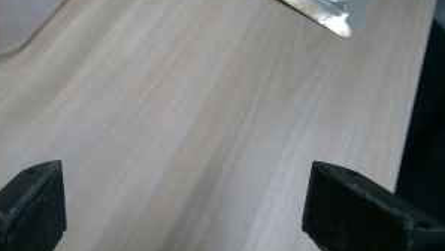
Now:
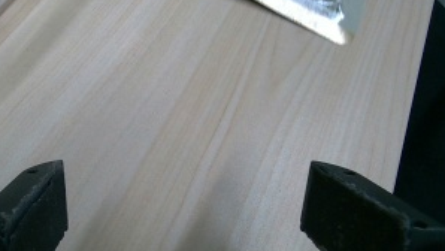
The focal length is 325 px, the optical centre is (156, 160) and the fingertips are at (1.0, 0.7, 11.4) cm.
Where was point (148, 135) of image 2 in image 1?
[176, 139]
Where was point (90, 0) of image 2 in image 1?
[122, 16]
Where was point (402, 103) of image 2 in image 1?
[402, 115]
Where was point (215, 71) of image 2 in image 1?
[235, 82]
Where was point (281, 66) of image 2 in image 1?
[294, 79]
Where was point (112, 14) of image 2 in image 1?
[142, 28]
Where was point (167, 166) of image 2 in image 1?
[194, 167]
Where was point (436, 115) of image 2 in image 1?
[433, 127]
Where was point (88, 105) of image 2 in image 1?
[123, 110]
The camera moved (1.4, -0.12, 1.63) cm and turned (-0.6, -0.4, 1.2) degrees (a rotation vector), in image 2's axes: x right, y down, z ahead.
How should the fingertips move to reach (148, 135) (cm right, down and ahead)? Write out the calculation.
Match in image 1: (176, 139)
Lens distortion: small
Corrected for the turn = (176, 139) rotated by (0.6, 0.4, -1.2) degrees = (178, 135)
Parallax in x = 178 - 148 = 30 px
Pixels from centre = 178 - 156 = 22 px
Depth = (focal length * move right - pixels from centre * move ahead) / parallax = (325 * 1.4 - 22 * 1.63) / 30 = (455 - 35.86) / 30 = 419.14 / 30 = 14.0 cm
Right of the camera = (x - centre x) * depth / focal length = (148 - 156) * 14.0 / 325 = -0.3 cm
Down from the camera = (y - centre y) * depth / focal length = (135 - 160) * 14.0 / 325 = -1.1 cm
Offset = (right, down, depth) - fingertips = (-0.3, -1.1, 14.0) - (1.0, 0.7, 11.4) = (-1.3, -1.8, 2.6) cm
Between the fingers? no
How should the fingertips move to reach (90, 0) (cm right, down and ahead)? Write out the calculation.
Match in image 1: (122, 16)
Lens distortion: small
Corrected for the turn = (122, 16) rotated by (0.6, 0.4, -1.2) degrees = (121, 13)
Parallax in x = 121 - 90 = 31 px
Pixels from centre = 121 - 156 = -35 px
Depth = (focal length * move right - pixels from centre * move ahead) / parallax = (325 * 1.4 - (-35) * 1.63) / 31 = (455 - (-57.05)) / 31 = 512.05 / 31 = 16.5 cm
Right of the camera = (x - centre x) * depth / focal length = (90 - 156) * 16.5 / 325 = -3.4 cm
Down from the camera = (y - centre y) * depth / focal length = (0 - 160) * 16.5 / 325 = -8.1 cm
Offset = (right, down, depth) - fingertips = (-3.4, -8.1, 16.5) - (1.0, 0.7, 11.4) = (-4.4, -8.8, 5.1) cm
Between the fingers? no
